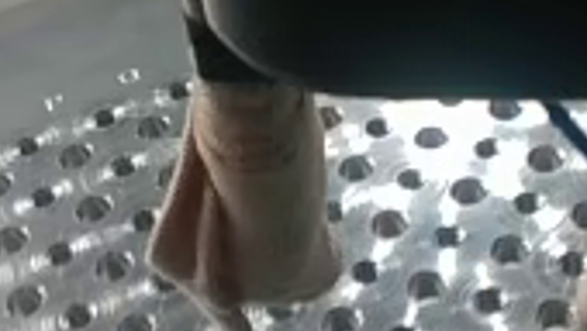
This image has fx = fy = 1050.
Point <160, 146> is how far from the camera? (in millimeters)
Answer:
267 mm
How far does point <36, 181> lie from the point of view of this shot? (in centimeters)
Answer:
26.7 cm
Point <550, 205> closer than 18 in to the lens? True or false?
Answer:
True
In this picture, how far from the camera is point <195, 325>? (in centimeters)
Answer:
22.6 cm
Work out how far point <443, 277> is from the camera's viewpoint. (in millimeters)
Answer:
222 mm
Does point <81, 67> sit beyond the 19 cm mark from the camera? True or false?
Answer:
True
